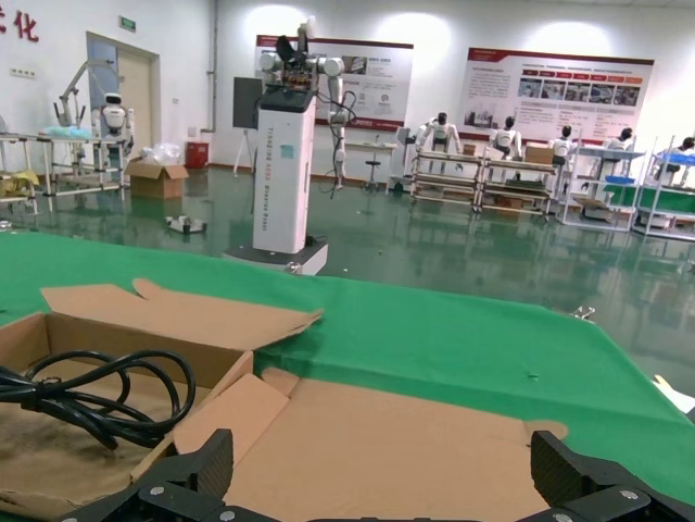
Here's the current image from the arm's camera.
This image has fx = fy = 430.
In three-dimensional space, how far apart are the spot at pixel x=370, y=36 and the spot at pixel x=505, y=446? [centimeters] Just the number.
702.8

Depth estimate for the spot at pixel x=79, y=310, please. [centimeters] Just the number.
47.9

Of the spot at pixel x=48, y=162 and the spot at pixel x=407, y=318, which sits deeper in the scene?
spot at pixel x=48, y=162

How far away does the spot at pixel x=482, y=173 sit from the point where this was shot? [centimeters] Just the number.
620.8

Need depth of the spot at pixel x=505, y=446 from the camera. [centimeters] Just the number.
39.9

